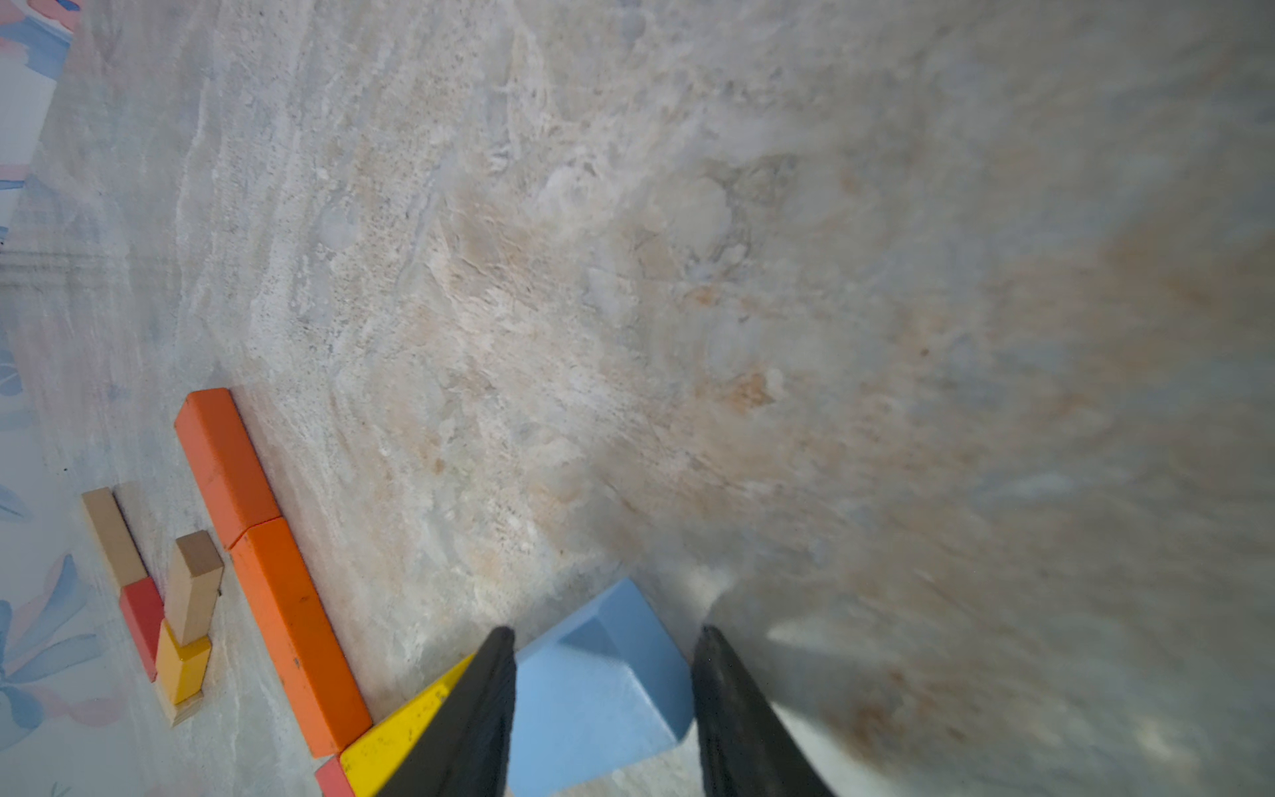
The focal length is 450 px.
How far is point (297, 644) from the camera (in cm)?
17.5
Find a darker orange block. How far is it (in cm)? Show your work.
Pixel: (303, 645)
Endpoints: (268, 651), (330, 625)
Apparent size = √((330 - 268)² + (651 - 625)²) = 67 px
True size ≈ 2.8 cm
Depth = focal length · true size / apparent size = 450 · 2.8 / 67 = 18.8 cm
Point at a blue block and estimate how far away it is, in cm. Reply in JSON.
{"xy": [604, 709], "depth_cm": 9.4}
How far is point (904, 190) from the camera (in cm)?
6.8
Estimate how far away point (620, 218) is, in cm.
9.2
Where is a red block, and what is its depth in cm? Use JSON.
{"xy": [139, 596], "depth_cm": 30.6}
